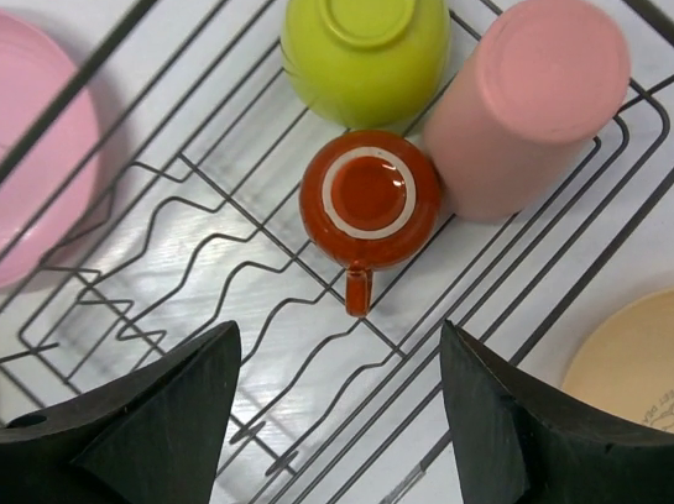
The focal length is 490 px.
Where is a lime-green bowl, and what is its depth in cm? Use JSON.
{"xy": [365, 43], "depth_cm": 26.2}
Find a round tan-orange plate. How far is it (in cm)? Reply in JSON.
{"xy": [659, 367], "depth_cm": 33.3}
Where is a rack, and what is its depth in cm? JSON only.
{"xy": [189, 241], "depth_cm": 34.6}
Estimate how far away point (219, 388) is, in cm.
12.8
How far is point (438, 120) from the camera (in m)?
0.24
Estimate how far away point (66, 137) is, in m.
0.35
